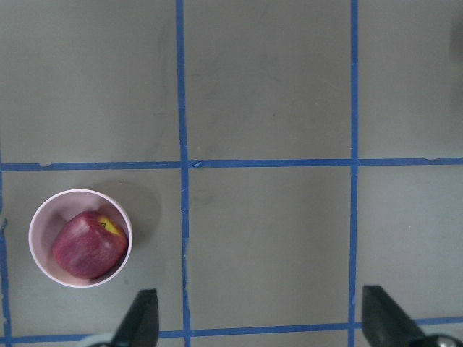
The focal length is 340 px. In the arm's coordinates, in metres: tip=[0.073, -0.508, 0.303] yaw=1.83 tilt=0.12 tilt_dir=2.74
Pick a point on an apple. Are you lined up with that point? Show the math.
Apple: at (90, 243)
Spot straight below the gripper: (228, 215)
Gap right in the image ≈ -0.156 m
Gap up in the image ≈ -0.016 m
Image right, in the arm's axes = (cos(yaw), sin(yaw)) = (cos(1.83), sin(1.83)) = (-0.256, 0.967)
Image up, in the arm's axes = (-sin(yaw), cos(yaw)) = (-0.967, -0.256)
Move = gap right × image right + gap up × image up = -0.156 × (-0.256, 0.967) + (-0.016) × (-0.967, -0.256) = (0.055, -0.147) m
Goal = tip + move = (0.073, -0.508) + (0.055, -0.147) = (0.128, -0.655) m
Distance to move = √(0.055² + (-0.147)²) = 0.157 m
Lined up (within 0.02 m)? 0.157 ≥ 0.02, so no
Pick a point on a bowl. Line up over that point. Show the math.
Bowl: at (66, 204)
Spot straight below the gripper: (228, 215)
Gap right in the image ≈ -0.208 m
Gap up in the image ≈ 0.023 m
Image right, in the arm's axes = (cos(yaw), sin(yaw)) = (cos(1.83), sin(1.83)) = (-0.256, 0.967)
Image up, in the arm's axes = (-sin(yaw), cos(yaw)) = (-0.967, -0.256)
Move = gap right × image right + gap up × image up = -0.208 × (-0.256, 0.967) + 0.023 × (-0.967, -0.256) = (0.031, -0.207) m
Goal = tip + move = (0.073, -0.508) + (0.031, -0.207) = (0.104, -0.715) m
Distance to move = √(0.031² + (-0.207)²) = 0.209 m
Already lined up (within 0.02 m)? 0.209 ≥ 0.02, so no
